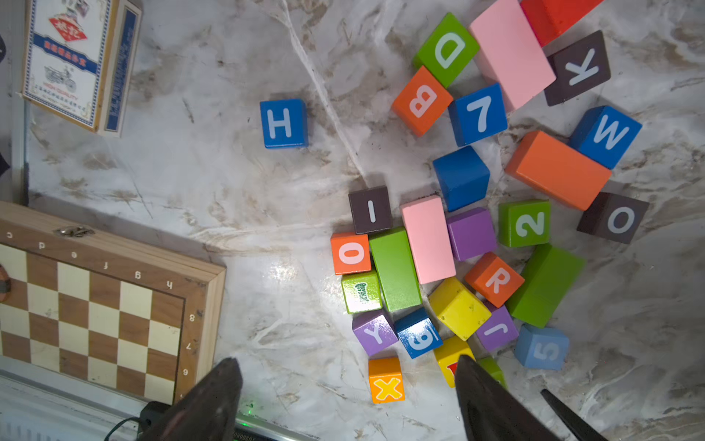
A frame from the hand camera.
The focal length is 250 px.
how much left or right till im lined up with the yellow cube located at (x=459, y=308)
Answer in meters.
right: 0.081 m
sideways offset the long green block located at (x=390, y=248) vs gripper
Answer in meters.
right: 0.032 m
0.07 m forward along the gripper axis — would that still leave it short of the long green block located at (x=390, y=248)?
yep
How far does the hand need to go straight ahead to be even with the yellow cube located at (x=459, y=308) in meters?
0.075 m
